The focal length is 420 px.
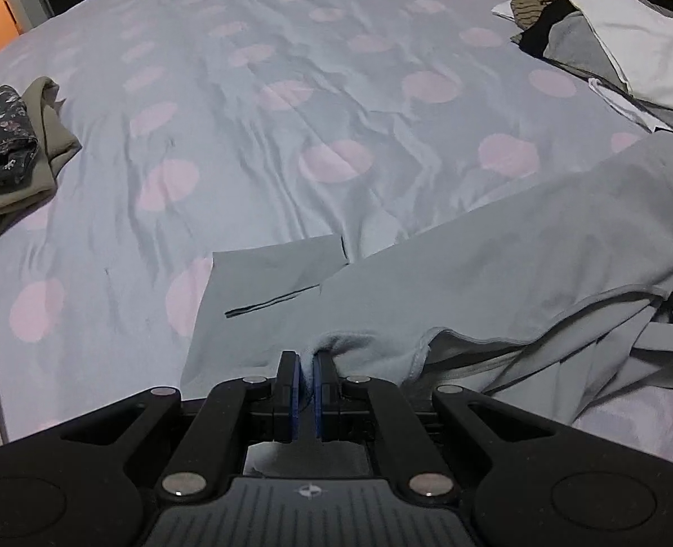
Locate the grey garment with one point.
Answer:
[503,245]

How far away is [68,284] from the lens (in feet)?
1.084

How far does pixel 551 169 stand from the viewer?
1.198 ft

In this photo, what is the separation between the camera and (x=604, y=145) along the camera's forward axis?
383 mm

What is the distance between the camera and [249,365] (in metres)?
0.263

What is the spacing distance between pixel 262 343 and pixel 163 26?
29.19 inches

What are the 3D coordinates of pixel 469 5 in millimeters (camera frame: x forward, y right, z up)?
(615, 247, 474)

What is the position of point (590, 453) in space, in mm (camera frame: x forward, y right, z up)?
(63, 48, -34)

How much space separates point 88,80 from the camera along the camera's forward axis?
58.9cm

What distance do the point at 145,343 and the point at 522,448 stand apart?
0.290 metres

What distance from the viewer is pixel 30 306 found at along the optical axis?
1.049 ft

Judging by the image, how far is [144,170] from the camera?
0.409 m

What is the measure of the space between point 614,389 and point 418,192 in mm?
227

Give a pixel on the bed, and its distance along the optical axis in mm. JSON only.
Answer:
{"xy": [249, 53], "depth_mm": 551}

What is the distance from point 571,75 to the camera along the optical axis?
1.524 ft

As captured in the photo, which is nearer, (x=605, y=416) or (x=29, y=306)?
(x=605, y=416)

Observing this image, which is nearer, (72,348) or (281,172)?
(72,348)

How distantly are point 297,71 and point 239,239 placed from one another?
0.288 metres

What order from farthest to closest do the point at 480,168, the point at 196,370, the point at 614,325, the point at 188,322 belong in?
the point at 480,168
the point at 188,322
the point at 196,370
the point at 614,325
